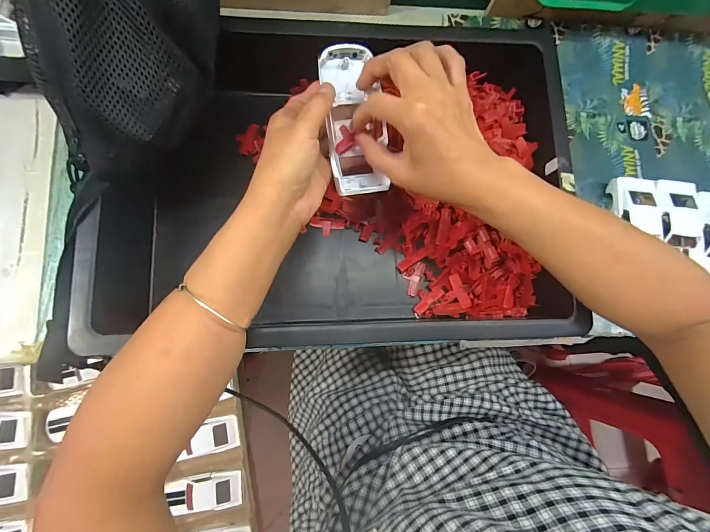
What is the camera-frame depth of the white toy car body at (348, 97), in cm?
33.5
